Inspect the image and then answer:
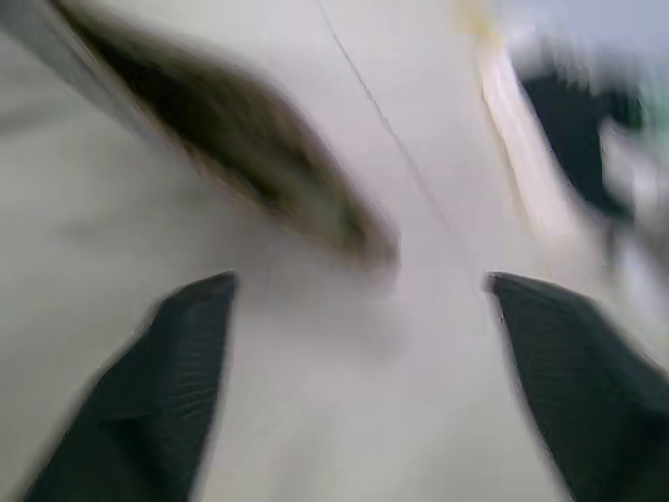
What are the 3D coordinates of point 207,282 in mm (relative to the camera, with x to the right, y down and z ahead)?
(-27, 7, 92)

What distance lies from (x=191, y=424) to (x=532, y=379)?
6.5 centimetres

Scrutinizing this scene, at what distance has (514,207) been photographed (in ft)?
1.150

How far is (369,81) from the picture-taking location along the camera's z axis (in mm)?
338

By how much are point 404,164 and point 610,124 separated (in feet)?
0.507

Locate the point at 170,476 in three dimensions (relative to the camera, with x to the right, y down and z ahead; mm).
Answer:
(-24, 34, 62)

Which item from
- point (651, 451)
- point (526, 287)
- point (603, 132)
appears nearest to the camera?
point (651, 451)

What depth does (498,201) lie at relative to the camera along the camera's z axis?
344 millimetres

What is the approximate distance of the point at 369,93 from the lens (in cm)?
33.1

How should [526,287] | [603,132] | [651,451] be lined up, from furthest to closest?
[603,132] → [526,287] → [651,451]

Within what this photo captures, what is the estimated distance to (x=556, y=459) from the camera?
0.241 feet

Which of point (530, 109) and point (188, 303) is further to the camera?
point (530, 109)

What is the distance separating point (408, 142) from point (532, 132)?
0.107 m

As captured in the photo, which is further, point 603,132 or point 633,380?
point 603,132

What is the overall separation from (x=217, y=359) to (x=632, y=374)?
0.238 feet

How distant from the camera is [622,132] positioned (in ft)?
0.982

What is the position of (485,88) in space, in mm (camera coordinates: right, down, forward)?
(143, -151, 379)

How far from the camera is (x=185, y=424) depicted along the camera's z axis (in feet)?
0.215

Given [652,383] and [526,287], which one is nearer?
[652,383]

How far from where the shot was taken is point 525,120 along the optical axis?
1.134ft

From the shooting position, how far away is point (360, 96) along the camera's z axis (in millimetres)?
324

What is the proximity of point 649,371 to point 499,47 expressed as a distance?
396 millimetres

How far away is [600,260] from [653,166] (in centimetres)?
10.1
